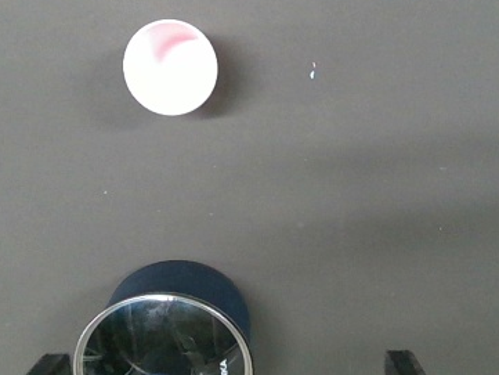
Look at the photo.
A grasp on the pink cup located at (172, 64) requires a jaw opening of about 3.0 in.
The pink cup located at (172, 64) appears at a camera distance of 18.0 in.
